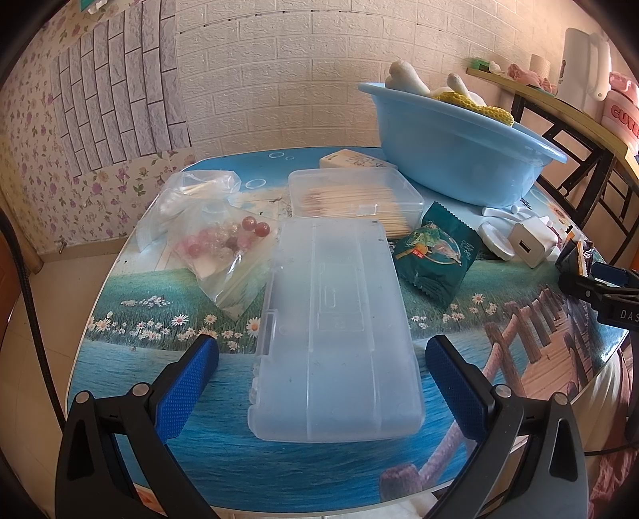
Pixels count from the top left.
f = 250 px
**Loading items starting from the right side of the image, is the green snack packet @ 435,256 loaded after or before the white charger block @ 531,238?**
after

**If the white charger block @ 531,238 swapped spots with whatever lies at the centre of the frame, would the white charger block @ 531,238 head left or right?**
left

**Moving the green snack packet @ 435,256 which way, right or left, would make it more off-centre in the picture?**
right

